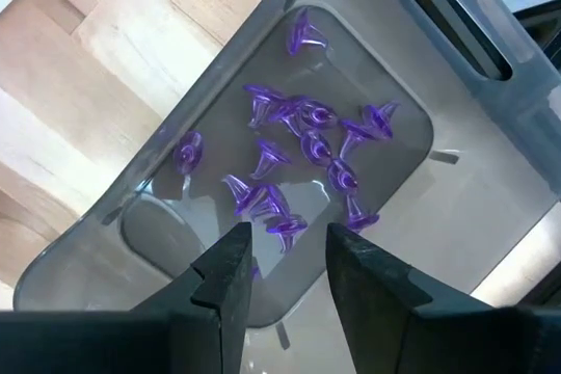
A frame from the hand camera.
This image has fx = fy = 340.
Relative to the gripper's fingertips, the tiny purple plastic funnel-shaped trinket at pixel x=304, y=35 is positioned 1.1 centimetres to the right, 6.8 centimetres up and 10.7 centimetres forward.
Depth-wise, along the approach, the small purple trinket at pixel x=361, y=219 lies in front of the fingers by 8.7 centimetres.
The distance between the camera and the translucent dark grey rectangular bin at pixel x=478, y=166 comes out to 20.9 centimetres.
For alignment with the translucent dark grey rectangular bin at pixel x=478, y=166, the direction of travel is right.
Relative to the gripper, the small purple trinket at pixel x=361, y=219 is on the right.
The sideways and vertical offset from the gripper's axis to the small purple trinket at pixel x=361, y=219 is 4.7 centimetres to the right and 3.4 centimetres down.
